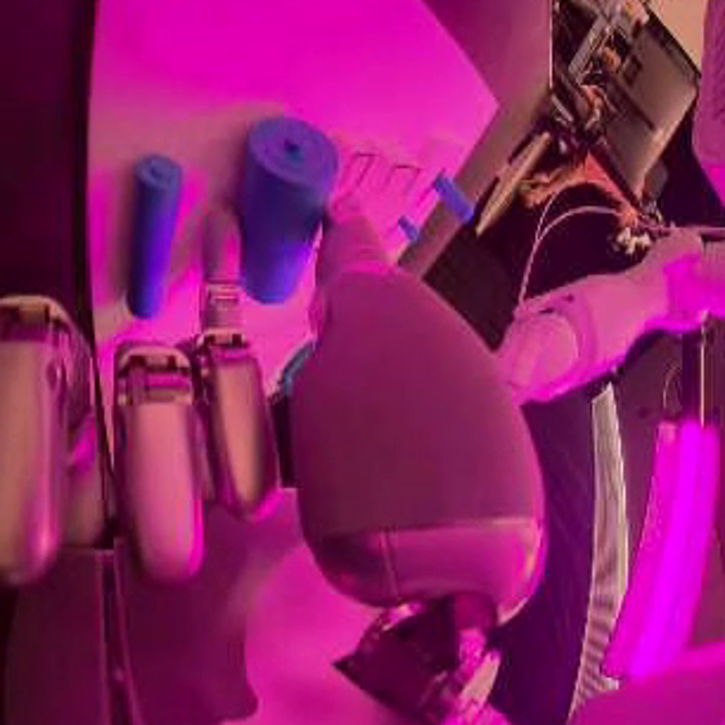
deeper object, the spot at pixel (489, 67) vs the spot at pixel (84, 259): The spot at pixel (489, 67)
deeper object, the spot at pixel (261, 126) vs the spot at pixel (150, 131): The spot at pixel (261, 126)
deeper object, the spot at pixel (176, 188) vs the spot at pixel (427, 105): The spot at pixel (427, 105)
